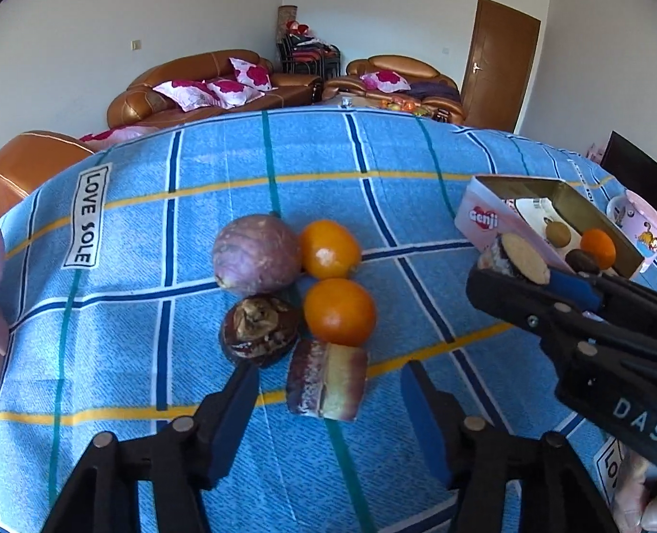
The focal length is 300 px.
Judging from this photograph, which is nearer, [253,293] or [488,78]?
[253,293]

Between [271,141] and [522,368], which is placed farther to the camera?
[271,141]

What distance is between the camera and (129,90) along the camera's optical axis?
153.6cm

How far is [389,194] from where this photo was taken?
0.240m

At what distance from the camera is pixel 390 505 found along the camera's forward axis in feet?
0.289

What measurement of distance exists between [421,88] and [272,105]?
174.1 cm

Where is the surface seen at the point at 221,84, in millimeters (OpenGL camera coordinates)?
(-848, 1480, -1911)

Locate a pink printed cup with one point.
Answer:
(644, 226)

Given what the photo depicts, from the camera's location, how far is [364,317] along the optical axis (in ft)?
0.434

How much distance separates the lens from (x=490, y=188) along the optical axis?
9.32 inches

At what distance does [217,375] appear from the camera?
12.9cm

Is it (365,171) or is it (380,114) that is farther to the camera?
(380,114)

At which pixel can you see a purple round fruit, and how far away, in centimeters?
[257,252], 13.4 centimeters

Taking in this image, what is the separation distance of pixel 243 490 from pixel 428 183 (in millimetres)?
266

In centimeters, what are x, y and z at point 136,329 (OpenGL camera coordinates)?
(-10.9, -3.3, -13.7)

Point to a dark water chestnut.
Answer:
(259, 329)

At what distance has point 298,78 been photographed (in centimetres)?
276.6

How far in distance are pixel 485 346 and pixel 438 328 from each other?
0.032 m

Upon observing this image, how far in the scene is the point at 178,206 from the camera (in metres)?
0.191

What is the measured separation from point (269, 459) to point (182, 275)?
12.4 cm
